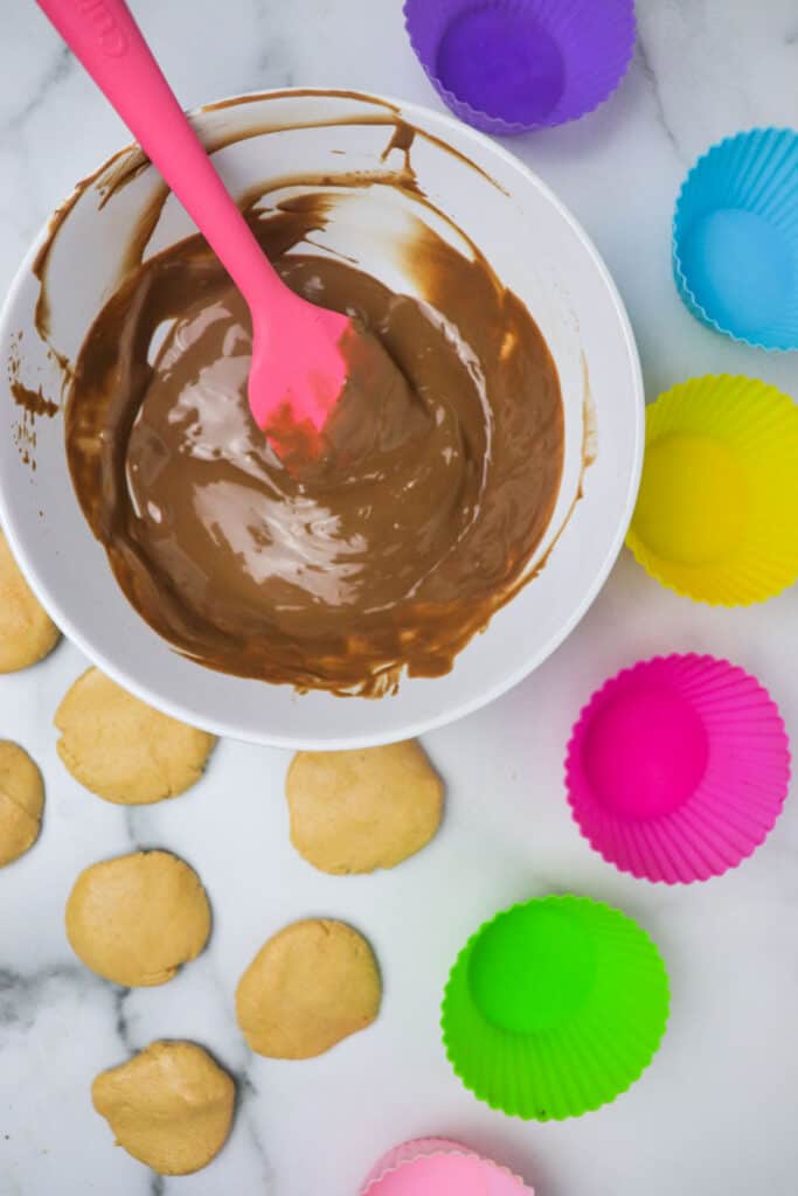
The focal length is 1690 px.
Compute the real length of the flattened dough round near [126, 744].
4.8 centimeters
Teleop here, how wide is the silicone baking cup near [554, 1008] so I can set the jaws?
7.2 centimeters
